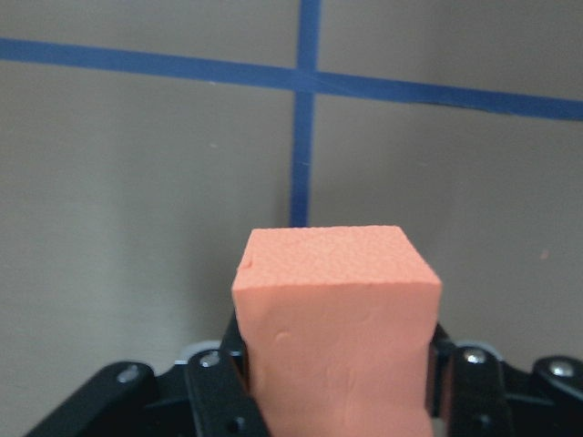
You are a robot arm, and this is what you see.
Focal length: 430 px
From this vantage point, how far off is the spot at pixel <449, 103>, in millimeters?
Approx. 199 millimeters.
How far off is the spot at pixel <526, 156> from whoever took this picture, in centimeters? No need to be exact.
Approx. 20 centimeters.
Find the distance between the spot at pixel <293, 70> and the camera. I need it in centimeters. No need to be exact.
Approx. 20 centimeters.
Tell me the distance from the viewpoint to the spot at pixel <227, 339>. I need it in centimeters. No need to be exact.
Approx. 12 centimeters.
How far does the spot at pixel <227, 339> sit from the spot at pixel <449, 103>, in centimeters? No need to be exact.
Approx. 15 centimeters.
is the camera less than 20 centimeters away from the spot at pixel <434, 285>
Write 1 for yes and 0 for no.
1
